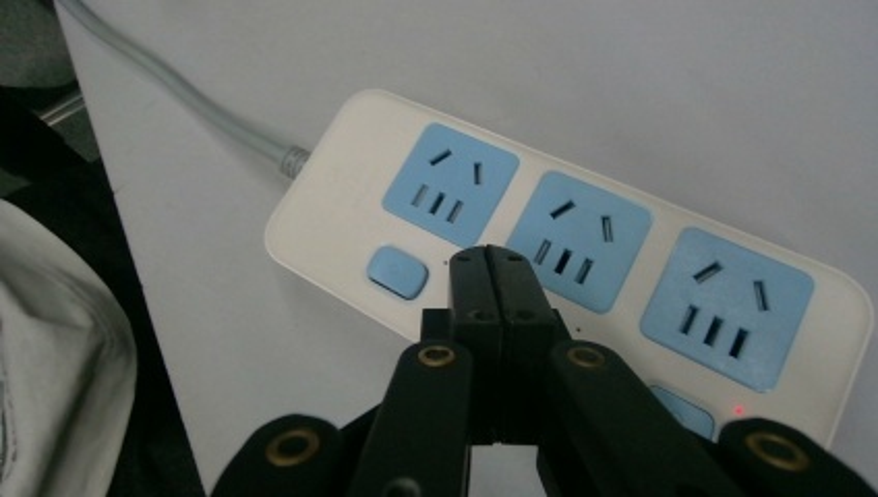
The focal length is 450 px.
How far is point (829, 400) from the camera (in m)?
0.11
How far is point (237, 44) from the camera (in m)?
0.22
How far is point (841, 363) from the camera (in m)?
0.11
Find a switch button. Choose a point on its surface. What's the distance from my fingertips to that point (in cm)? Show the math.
Where the fingertips would meet: at (473, 274), depth: about 11.2 cm
Switch button: at (398, 272), depth: about 13.7 cm
Forward = object depth - fingertip depth = 13.7 - 11.2 = 2.5 cm
Right of the fingertips: about -2.1 cm
Down from the fingertips: about 0.1 cm
Total distance = sqrt(forward^2 + right^2 + down^2) = sqrt(2.5^2 + (-2.1)^2 + 0.1^2) = 3.3 cm
